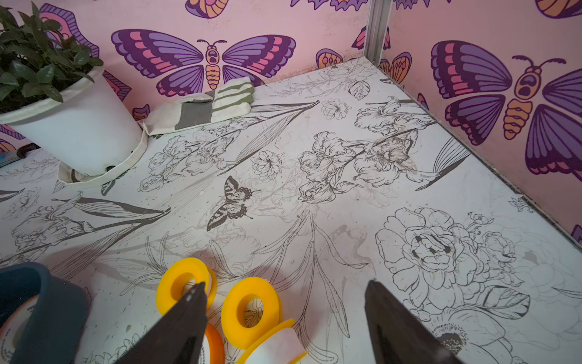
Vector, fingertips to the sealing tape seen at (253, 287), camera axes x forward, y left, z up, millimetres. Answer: (119, 35, -56)
